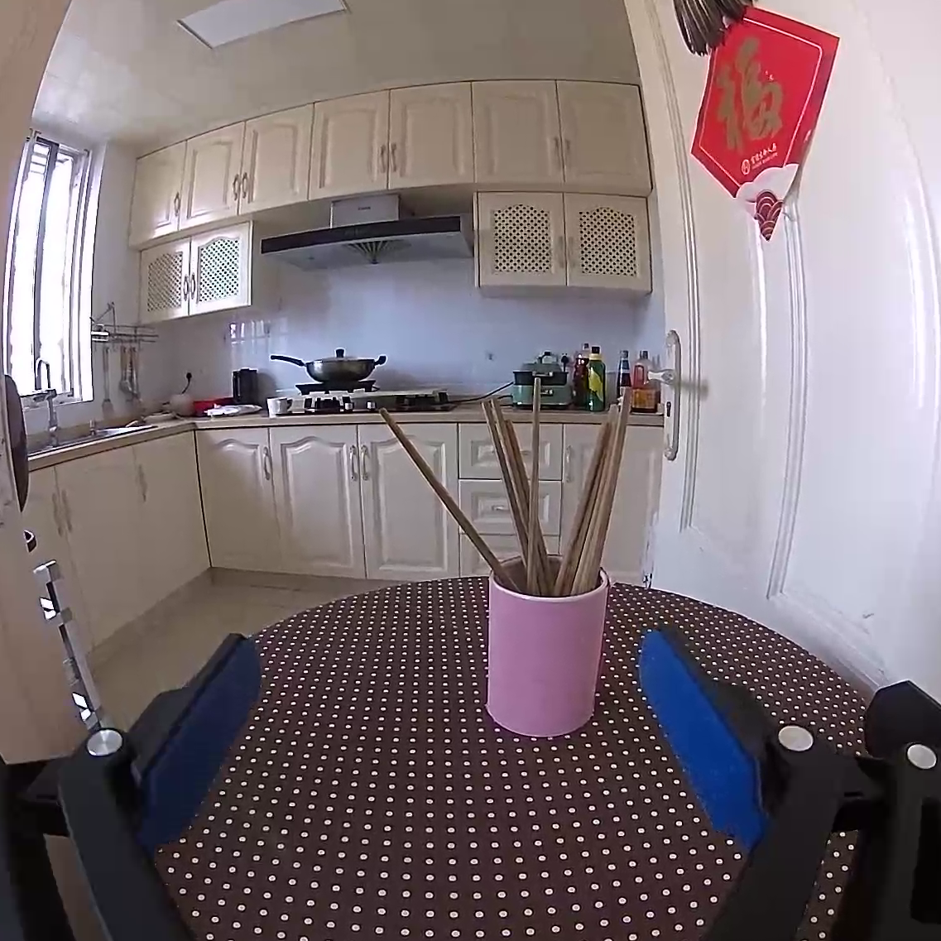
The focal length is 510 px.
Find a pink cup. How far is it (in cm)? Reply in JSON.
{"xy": [545, 643], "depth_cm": 30.3}
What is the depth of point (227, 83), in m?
1.458
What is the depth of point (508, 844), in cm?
22.7
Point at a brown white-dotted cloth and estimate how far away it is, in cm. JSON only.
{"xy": [389, 856], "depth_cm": 22.0}
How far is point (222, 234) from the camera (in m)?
2.042
